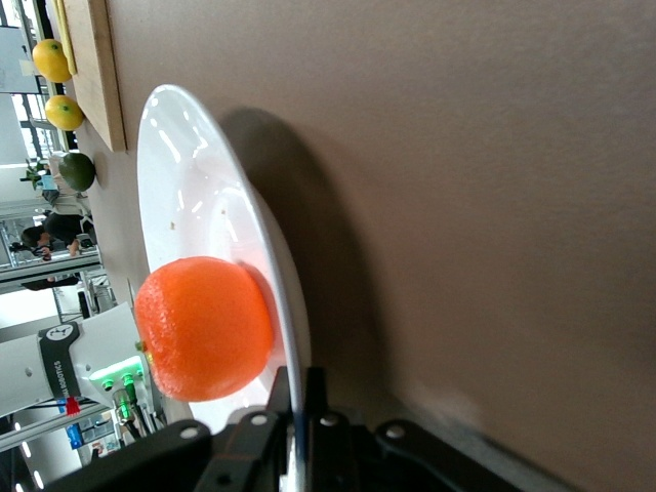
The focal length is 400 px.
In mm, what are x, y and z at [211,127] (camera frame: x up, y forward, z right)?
(44, 146, -44)

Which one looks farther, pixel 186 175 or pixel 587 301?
pixel 186 175

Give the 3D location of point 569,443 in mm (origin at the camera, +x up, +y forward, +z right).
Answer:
(-46, 93, 57)

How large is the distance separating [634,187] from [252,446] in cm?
10.5

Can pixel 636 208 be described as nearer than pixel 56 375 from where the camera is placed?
Yes

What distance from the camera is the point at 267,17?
163 mm

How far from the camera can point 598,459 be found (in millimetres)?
88

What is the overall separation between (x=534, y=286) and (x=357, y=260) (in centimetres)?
6.7

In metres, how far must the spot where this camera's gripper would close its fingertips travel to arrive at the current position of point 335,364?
0.019

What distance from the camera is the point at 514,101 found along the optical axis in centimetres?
8.7

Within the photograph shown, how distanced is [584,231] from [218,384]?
0.156 m

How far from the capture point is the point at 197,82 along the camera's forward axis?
24.2 centimetres

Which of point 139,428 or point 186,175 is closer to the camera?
point 186,175

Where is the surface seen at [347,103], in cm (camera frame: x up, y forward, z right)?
(4.9, 13.3, 0.6)

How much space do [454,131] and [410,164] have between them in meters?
0.018

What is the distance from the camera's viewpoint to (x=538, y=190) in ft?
0.286

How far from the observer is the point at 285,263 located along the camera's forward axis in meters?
0.143

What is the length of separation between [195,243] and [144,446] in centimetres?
16.4

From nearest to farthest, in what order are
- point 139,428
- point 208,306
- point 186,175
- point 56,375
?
point 208,306 → point 186,175 → point 56,375 → point 139,428

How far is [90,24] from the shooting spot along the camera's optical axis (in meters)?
0.412

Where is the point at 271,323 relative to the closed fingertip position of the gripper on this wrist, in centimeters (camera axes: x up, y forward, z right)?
(2.3, 3.0, -1.8)

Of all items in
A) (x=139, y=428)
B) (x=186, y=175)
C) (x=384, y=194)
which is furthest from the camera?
(x=139, y=428)

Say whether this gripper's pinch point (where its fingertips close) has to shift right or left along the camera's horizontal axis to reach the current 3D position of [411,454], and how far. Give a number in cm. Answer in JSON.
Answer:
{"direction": "right", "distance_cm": 3.1}

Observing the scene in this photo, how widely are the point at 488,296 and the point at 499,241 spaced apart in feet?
0.051

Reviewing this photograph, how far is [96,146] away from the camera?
28.34 inches

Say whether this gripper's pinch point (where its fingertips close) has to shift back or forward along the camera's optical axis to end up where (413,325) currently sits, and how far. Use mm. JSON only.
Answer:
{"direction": "back", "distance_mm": 35}

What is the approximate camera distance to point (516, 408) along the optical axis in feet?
0.339
